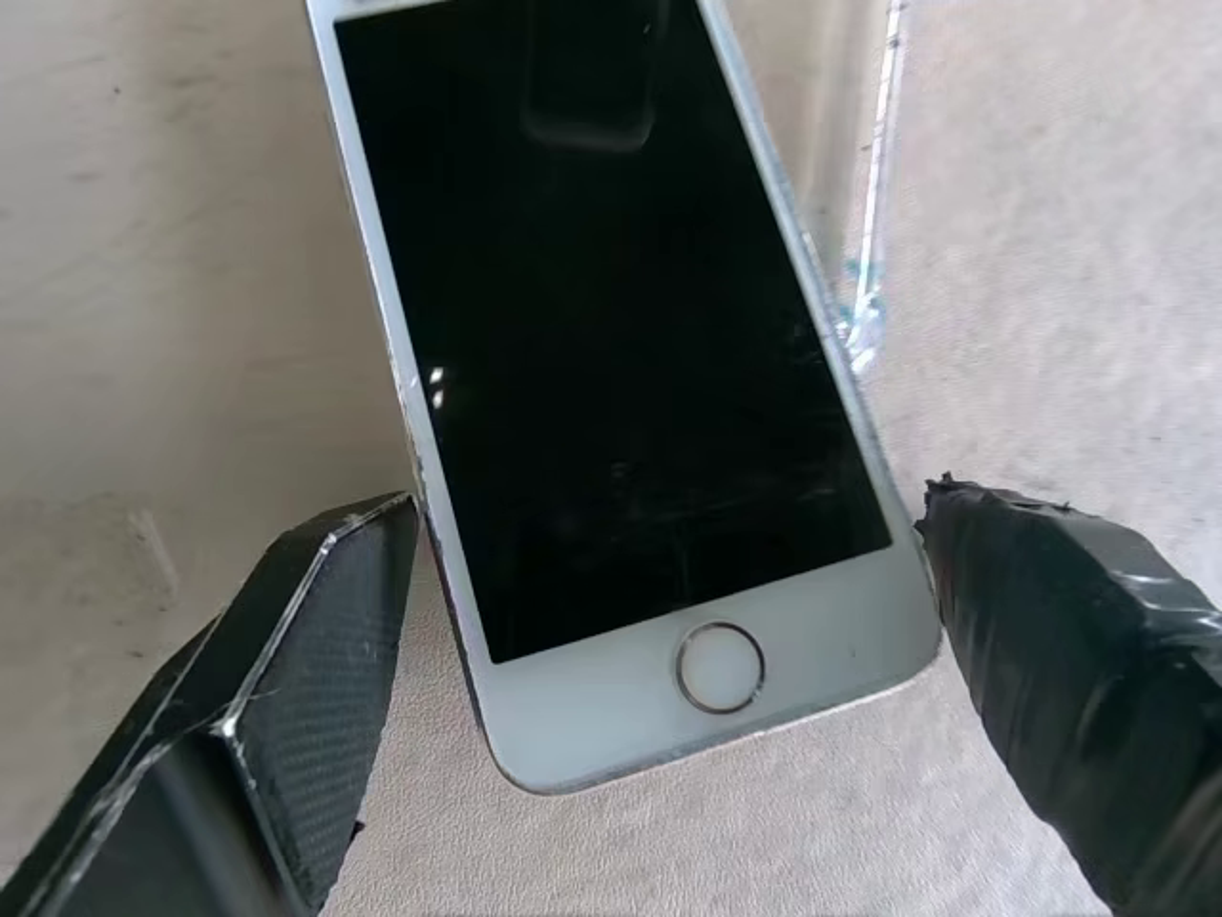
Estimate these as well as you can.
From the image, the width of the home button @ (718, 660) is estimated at 1.0 cm.
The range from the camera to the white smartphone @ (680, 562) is 8.9 cm.
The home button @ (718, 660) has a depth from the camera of 8.7 cm.
